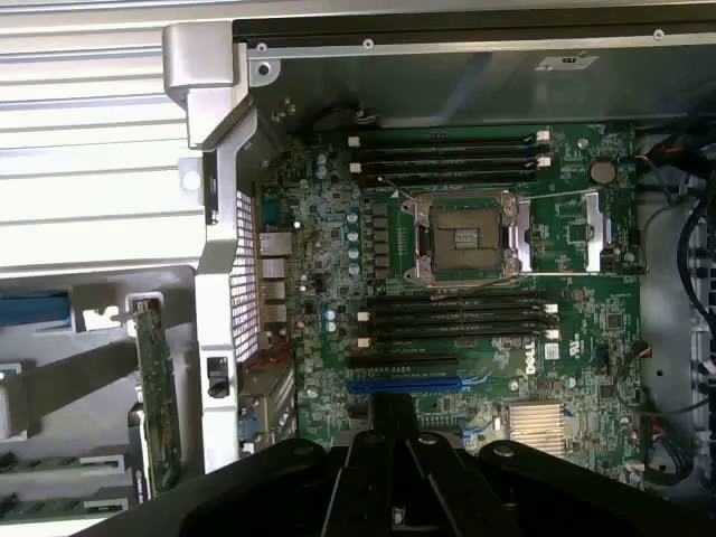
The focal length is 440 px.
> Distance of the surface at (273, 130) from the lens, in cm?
27.0 centimeters
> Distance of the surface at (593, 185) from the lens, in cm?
35.4 centimeters
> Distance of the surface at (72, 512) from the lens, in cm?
35.5 centimeters
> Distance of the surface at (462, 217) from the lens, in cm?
35.4 centimeters
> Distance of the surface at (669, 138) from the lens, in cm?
34.9 centimeters
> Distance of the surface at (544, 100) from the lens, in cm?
30.5 centimeters
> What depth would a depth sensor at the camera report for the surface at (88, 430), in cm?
37.2 centimeters
